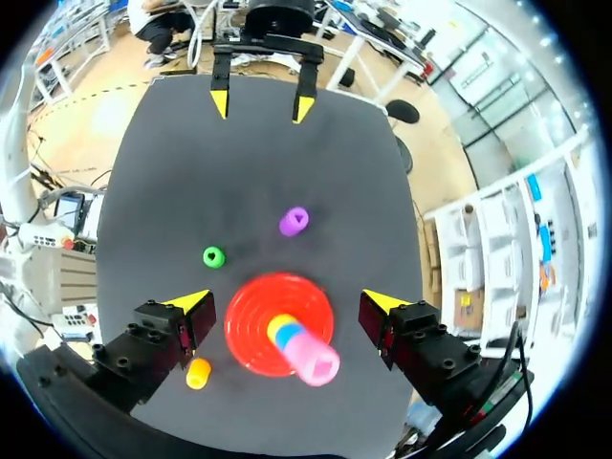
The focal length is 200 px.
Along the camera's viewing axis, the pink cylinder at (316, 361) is 13.8 centimeters out.
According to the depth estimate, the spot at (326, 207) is 36.1 centimeters from the camera.
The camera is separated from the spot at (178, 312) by 7.0 centimeters.
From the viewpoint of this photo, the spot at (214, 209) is 30.9 centimeters away.
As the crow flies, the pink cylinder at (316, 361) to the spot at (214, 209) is 26.3 centimeters.
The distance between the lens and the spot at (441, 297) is 125.7 centimeters.
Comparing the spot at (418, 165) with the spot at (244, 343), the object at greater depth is the spot at (418, 165).
